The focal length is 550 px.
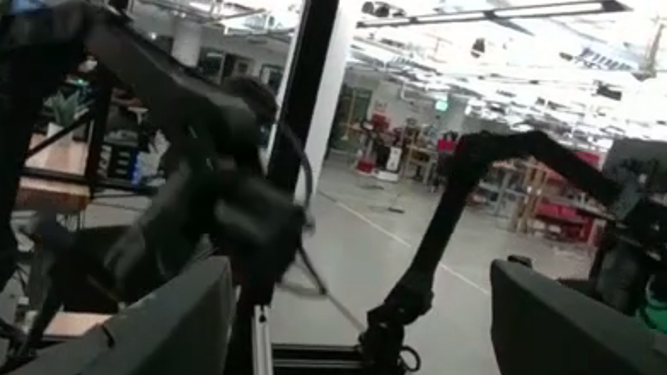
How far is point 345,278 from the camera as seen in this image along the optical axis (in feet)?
13.074

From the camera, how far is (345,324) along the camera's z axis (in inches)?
129.18

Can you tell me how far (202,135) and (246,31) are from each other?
5186 mm

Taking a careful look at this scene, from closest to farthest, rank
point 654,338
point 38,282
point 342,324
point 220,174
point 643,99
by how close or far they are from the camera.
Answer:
point 654,338 < point 220,174 < point 38,282 < point 342,324 < point 643,99

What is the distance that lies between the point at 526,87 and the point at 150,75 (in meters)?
5.733

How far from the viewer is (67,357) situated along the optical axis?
0.066m

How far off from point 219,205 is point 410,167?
18.135 feet

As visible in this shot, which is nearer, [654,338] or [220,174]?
[654,338]

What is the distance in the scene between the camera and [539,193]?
17.926 ft

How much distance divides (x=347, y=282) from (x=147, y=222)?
3535 mm

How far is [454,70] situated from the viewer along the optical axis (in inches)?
227.99

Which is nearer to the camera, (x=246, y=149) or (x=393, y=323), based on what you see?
(x=246, y=149)

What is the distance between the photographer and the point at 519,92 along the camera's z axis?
575.1cm

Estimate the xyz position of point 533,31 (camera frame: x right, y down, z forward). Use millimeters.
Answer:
(2010, -1575, 5624)

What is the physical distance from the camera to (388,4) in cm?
554.3

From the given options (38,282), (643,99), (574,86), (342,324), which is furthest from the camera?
(574,86)

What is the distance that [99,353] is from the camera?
0.067 m

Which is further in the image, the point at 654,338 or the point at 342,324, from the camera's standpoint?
the point at 342,324

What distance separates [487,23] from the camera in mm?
5688

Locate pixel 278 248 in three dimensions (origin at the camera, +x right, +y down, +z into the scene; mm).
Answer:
(-48, 52, 477)

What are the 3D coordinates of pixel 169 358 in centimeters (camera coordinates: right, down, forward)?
(-2.2, 2.3, 7.2)

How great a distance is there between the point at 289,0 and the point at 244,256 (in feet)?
17.239

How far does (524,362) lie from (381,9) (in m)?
5.845
